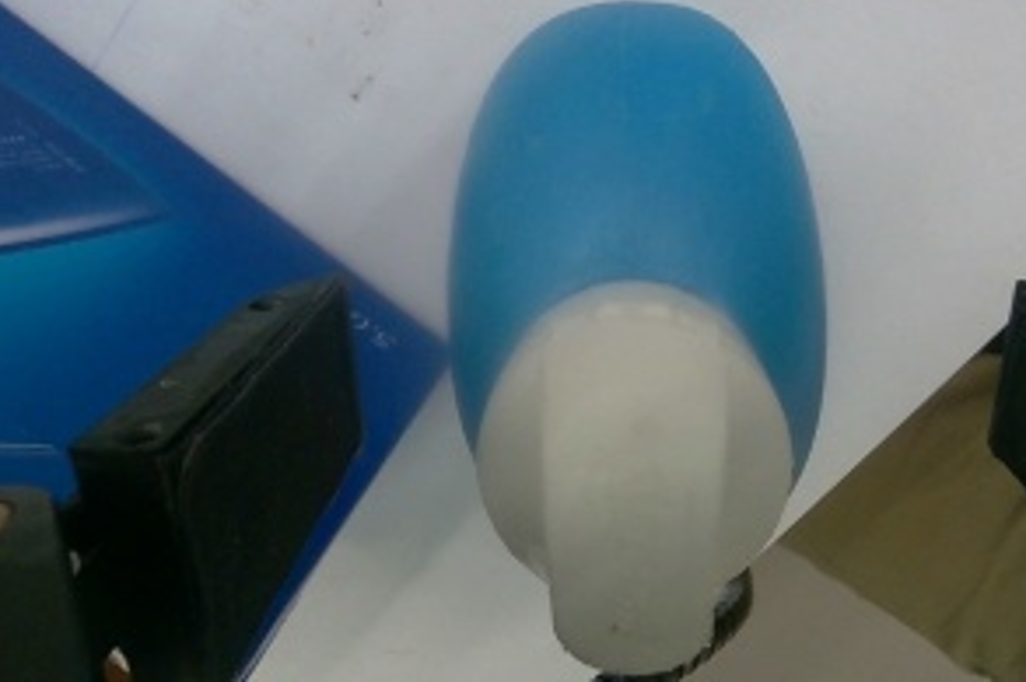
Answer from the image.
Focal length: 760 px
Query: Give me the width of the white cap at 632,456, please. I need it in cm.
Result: ~3.0 cm
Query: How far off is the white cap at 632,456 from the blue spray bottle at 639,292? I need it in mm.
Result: ~19 mm
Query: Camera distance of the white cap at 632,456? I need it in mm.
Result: ~66 mm
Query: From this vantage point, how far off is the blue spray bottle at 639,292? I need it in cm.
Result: ~7.9 cm
